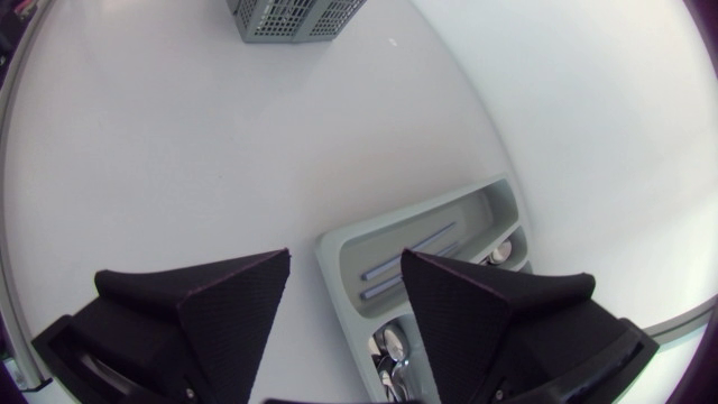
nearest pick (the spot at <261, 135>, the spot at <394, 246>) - The spot at <261, 135>
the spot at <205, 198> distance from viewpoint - 184 millimetres
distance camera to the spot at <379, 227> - 219 millimetres
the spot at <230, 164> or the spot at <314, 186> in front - The spot at <230, 164>
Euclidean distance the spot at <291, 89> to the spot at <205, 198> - 152 millimetres
